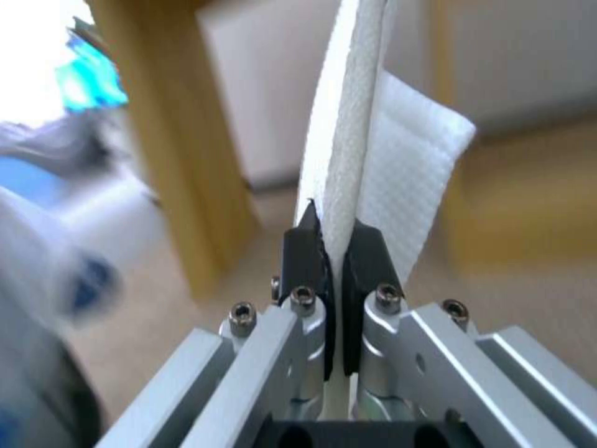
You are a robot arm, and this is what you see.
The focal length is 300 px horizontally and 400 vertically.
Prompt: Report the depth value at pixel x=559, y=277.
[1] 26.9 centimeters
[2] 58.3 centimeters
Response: 2

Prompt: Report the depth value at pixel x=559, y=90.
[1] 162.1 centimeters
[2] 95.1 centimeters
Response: 2

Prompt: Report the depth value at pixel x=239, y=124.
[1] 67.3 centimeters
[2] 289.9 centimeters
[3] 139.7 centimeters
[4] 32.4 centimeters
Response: 3

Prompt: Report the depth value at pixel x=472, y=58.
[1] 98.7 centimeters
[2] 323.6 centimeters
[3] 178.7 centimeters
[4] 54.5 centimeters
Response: 1

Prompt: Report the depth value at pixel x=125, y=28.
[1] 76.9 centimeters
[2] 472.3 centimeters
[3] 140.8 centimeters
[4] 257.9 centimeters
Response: 1

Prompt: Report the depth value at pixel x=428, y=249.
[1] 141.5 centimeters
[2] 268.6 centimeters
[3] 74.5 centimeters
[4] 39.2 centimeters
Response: 3

